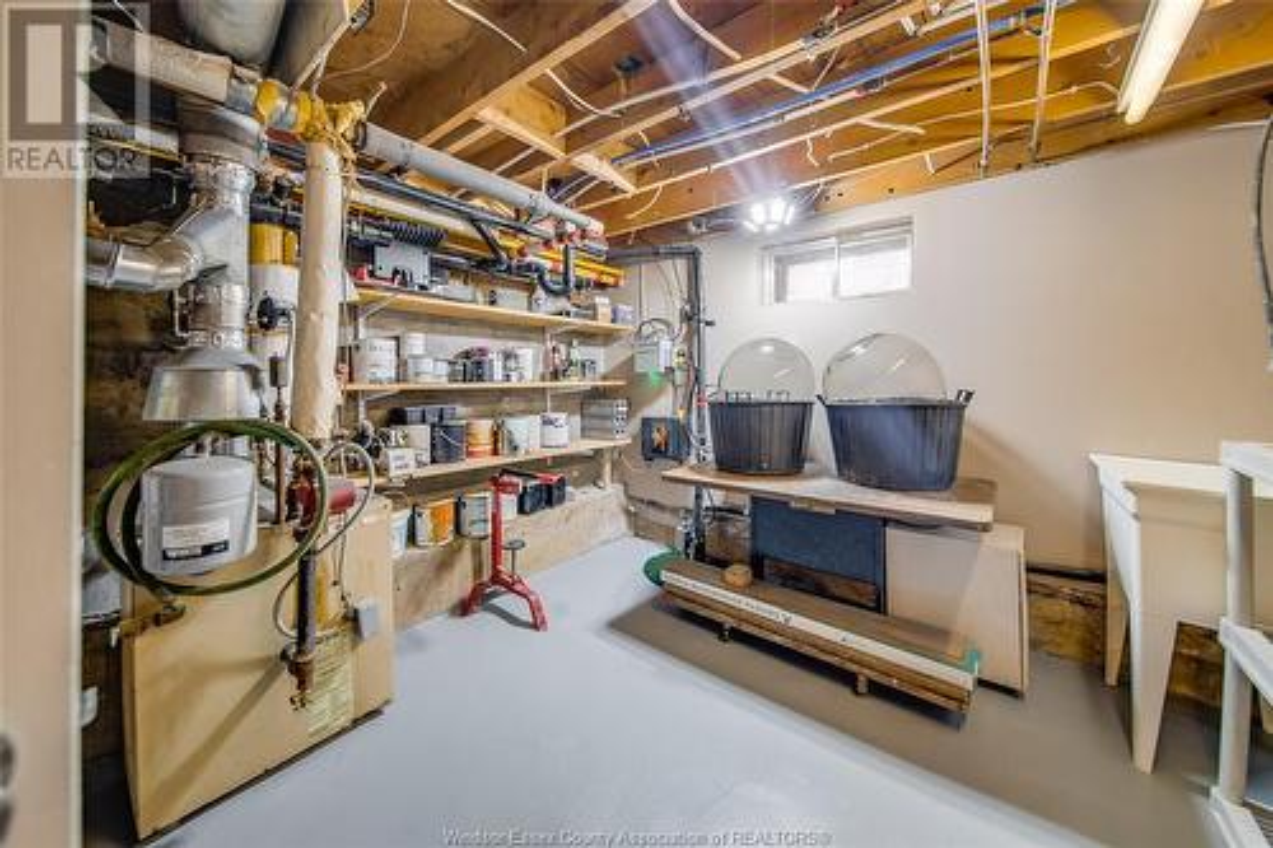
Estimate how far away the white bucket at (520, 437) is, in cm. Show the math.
Opposite edges: (501, 428), (540, 428)
Actual span ≈ 25.6 cm
Span in pixels = 540 − 501 = 39 px
Focal length ≈ 470 px
Depth = focal length × actual span ÷ span in pixels = 470 × 25.6 ÷ 39 = 308.5 cm
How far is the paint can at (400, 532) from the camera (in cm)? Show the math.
Opposite edges: (401, 509), (397, 556)
Actual span ≈ 25.0 cm
Span in pixels = √((401 − 397)² + (556 − 509)²) = 47 px
Depth = focal length × actual span ÷ span in pixels = 470 × 25.0 ÷ 47 = 250.0 cm
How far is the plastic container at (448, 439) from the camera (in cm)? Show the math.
Opposite edges: (448, 420), (448, 463)
Actual span ≈ 24.1 cm
Span in pixels = 463 − 420 = 43 px
Depth = focal length × actual span ÷ span in pixels = 470 × 24.1 ÷ 43 = 263.4 cm
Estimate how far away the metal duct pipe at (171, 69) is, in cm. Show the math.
Opposite edges: (91, 39), (252, 92)
Actual span ≈ 43.5 cm
Span in pixels = √((252 − 91)² + (92 − 39)²) = 169 px
Depth = focal length × actual span ÷ span in pixels = 470 × 43.5 ÷ 169 = 121.0 cm
